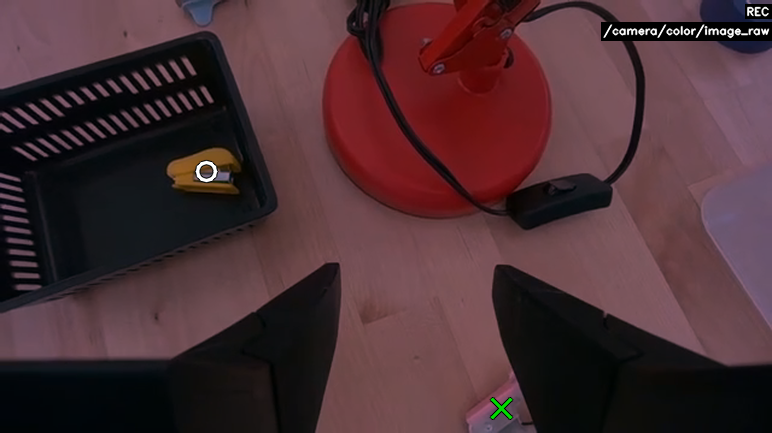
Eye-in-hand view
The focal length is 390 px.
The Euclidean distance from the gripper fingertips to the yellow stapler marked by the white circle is 6.9 in.
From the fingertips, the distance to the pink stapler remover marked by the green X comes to 6.0 in.
